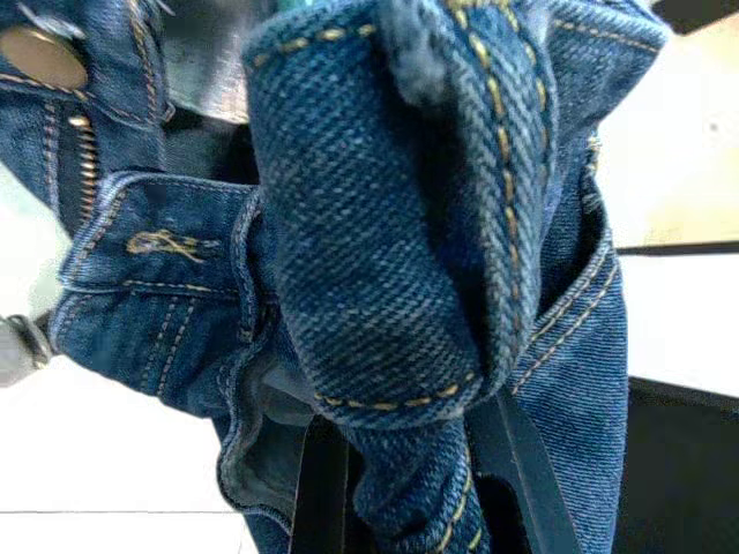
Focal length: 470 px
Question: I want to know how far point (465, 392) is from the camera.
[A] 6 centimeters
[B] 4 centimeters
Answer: A

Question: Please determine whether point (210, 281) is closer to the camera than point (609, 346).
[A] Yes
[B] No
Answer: B

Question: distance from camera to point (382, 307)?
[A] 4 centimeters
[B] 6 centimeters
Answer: B

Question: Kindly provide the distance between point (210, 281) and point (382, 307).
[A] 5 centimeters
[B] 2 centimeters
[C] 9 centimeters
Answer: C

